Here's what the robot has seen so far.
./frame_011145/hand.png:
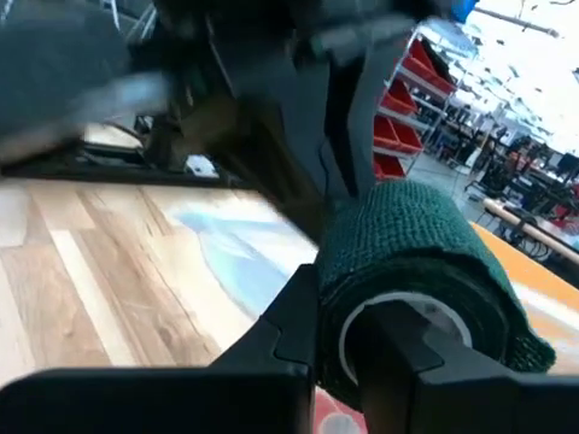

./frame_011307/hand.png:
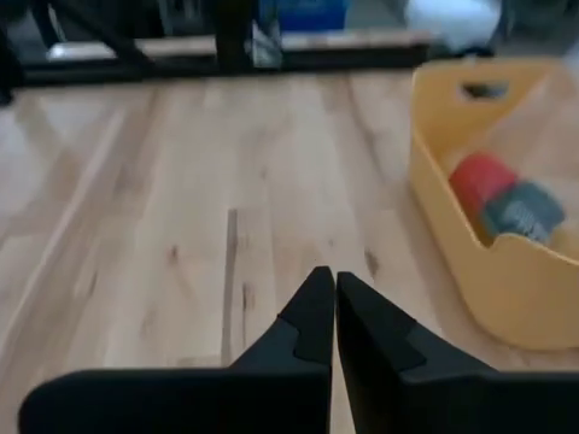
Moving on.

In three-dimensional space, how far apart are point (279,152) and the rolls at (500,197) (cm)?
25.7 centimeters
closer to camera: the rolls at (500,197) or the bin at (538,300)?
the bin
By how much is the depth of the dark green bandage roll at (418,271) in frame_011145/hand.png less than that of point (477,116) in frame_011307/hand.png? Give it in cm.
32.7 centimeters
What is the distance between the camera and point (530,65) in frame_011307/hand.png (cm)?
38.6 centimeters
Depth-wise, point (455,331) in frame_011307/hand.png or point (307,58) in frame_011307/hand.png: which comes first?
point (455,331) in frame_011307/hand.png
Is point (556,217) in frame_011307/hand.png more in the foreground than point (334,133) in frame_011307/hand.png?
yes
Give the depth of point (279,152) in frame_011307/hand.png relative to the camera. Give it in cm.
48.8 centimeters
